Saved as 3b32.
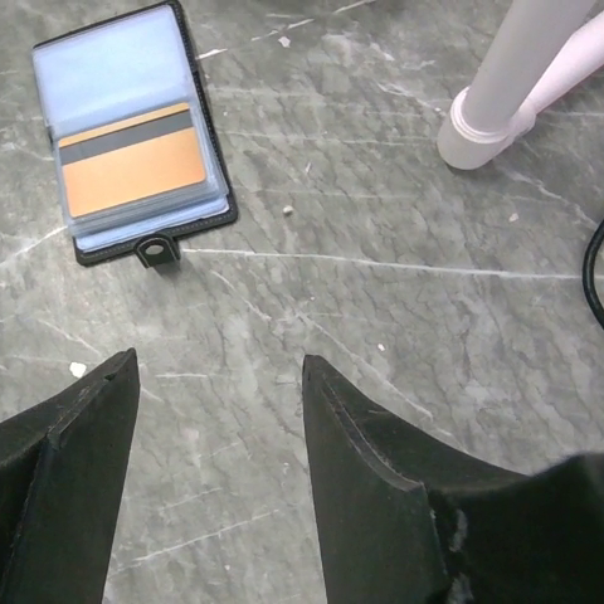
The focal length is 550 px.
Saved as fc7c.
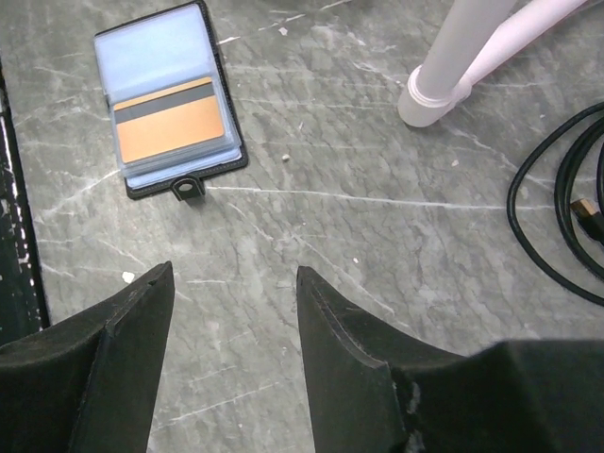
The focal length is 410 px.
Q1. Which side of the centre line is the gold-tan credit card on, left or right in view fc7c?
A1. Left.

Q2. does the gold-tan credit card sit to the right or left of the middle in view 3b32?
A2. Left.

